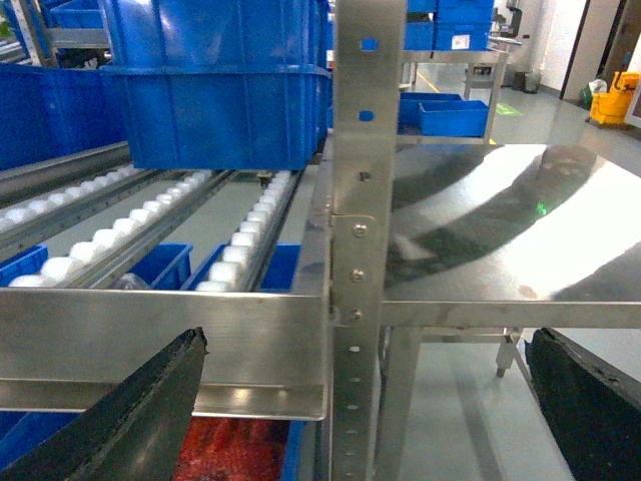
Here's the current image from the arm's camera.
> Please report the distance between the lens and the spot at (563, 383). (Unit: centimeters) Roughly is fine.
9 cm
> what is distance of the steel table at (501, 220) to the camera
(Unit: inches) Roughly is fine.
25 in
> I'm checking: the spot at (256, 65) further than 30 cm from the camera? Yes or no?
Yes
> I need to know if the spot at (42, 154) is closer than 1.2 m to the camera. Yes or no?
Yes
